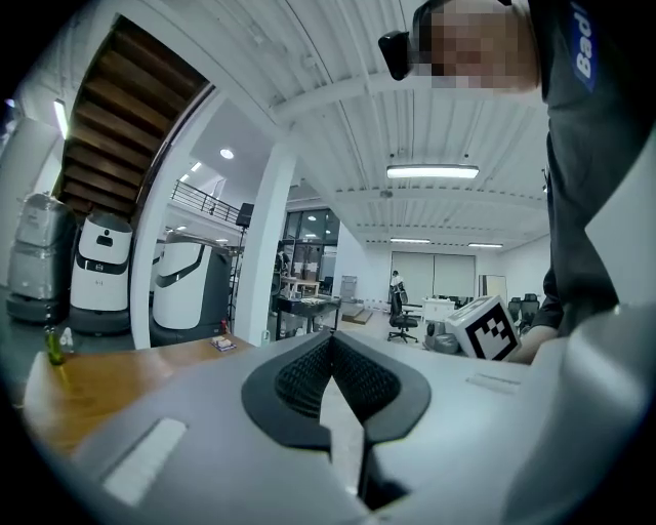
**In this image, which is closer: the spot at [364, 318] or the spot at [265, 203]?**
The spot at [265, 203].

**In this image, which is closer: the spot at [207, 331] or the spot at [221, 194]?**
The spot at [207, 331].

**In this image, which is closer: the spot at [214, 298] or the spot at [318, 220]?**
The spot at [214, 298].

**What depth would a depth sensor at the camera report for the spot at [381, 323]?**
13.5 ft.

